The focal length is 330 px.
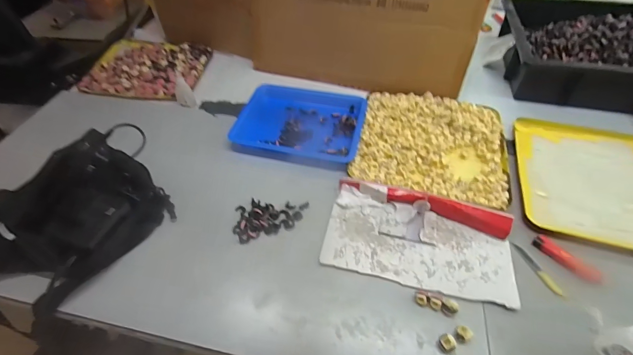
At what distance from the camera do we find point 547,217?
1.557 ft

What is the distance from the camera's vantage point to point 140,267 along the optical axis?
1.378 feet

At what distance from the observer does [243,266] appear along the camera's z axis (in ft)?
1.417

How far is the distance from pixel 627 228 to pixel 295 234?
1.473ft

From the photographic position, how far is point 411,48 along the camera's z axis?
61.6cm

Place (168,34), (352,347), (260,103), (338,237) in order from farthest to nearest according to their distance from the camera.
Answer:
(168,34) → (260,103) → (338,237) → (352,347)

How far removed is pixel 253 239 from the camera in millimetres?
455

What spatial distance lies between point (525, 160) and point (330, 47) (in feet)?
1.294

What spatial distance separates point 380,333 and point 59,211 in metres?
0.424

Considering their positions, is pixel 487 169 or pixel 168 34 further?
pixel 168 34

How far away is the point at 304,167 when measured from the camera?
534 millimetres

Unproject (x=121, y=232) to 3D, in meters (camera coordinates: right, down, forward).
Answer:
(-0.258, 0.073, 0.433)

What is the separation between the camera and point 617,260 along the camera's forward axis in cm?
45.1

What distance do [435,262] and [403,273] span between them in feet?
0.152

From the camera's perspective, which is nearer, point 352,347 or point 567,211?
point 352,347

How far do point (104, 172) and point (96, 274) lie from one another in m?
0.132

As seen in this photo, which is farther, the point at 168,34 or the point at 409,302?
the point at 168,34

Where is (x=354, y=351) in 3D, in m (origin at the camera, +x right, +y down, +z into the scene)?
(0.041, 0.191, 0.369)

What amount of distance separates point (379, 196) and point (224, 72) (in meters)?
0.461

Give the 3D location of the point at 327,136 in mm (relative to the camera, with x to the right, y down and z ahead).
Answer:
(18, -71, 577)

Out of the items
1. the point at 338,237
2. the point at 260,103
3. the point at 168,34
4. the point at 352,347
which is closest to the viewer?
the point at 352,347

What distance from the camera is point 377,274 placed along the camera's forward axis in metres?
0.424

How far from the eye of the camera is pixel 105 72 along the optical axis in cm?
70.7
